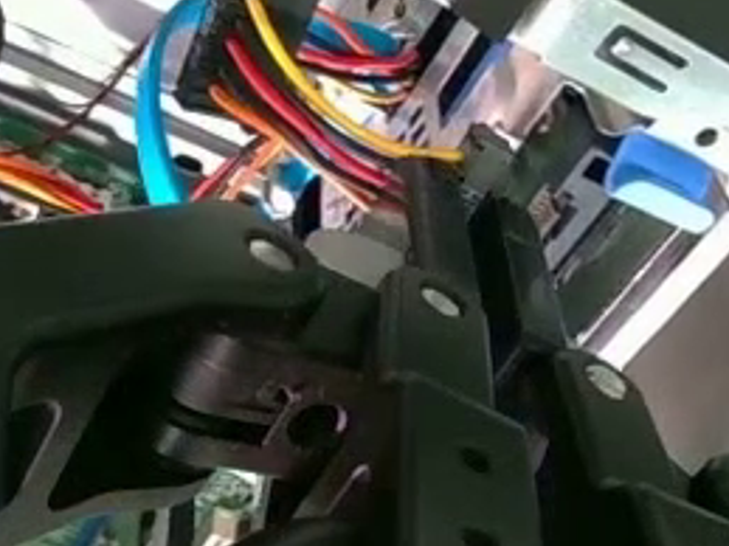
Operator: Camera-to-surface at (336, 294) range? Answer in a sentence.
Robot: Measured from the camera, the surface at (336, 294) is 4.8 inches away.
Operator: So how far away from us is the surface at (595, 249) in this picture? Answer in a sentence.
Robot: Looking through the camera, the surface at (595, 249) is about 7.1 inches away.
Operator: How far does the surface at (7, 237) lie from the point of view of this shot? Answer in a sentence.
Robot: The surface at (7, 237) appears at a camera distance of 3.7 inches.
